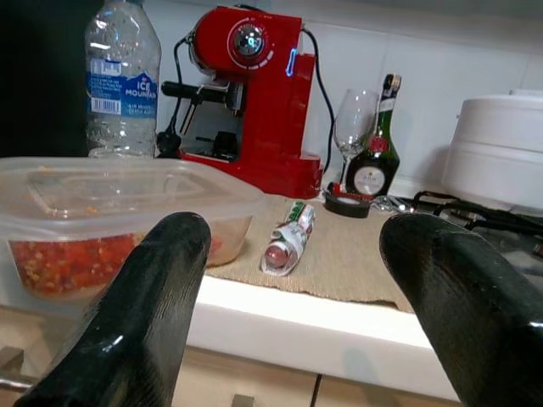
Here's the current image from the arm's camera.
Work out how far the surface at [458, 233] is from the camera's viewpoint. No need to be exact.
around 8 centimeters
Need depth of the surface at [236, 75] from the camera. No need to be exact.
around 56 centimeters
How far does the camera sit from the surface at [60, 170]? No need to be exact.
around 27 centimeters
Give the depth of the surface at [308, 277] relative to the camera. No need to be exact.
around 28 centimeters
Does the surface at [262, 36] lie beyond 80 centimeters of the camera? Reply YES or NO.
NO
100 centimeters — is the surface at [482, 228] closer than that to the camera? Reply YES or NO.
YES
